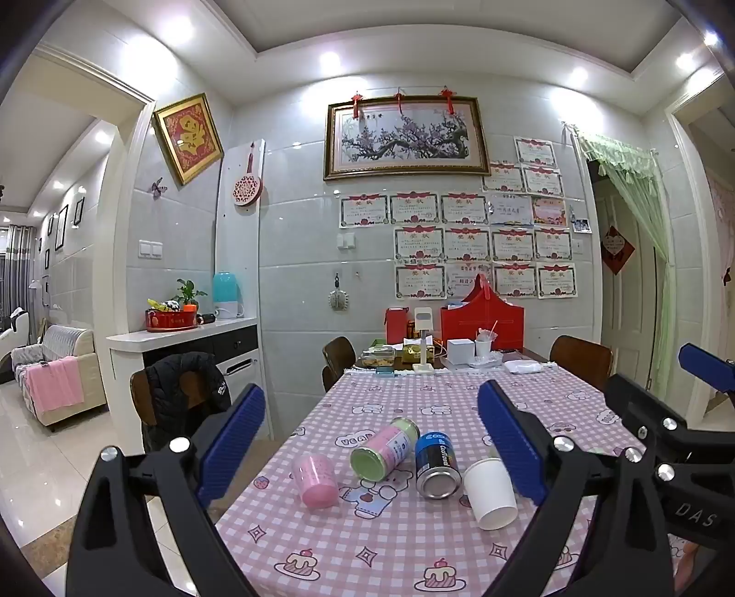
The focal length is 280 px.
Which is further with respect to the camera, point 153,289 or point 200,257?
point 200,257

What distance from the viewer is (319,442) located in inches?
20.88

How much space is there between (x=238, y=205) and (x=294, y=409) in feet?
4.41

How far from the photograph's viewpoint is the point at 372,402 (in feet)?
2.44

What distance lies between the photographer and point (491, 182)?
1.40 meters

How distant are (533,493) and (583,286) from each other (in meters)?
1.79

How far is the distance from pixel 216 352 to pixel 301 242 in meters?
0.78

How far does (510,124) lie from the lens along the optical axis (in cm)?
133.9

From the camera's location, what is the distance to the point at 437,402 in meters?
0.72

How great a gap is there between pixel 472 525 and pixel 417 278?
131.2 cm

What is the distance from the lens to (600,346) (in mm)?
826

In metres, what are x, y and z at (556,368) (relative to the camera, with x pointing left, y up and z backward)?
(-0.699, -0.228, -0.873)

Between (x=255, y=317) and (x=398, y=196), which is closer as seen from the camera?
(x=398, y=196)

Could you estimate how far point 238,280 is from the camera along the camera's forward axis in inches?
64.41

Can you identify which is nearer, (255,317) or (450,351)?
(450,351)

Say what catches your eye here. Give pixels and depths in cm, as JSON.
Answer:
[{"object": "table", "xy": [391, 542], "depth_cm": 26.1}]

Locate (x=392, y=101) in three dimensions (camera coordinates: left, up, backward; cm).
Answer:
(-14.7, 129.2, -143.2)

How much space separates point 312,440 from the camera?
534 mm
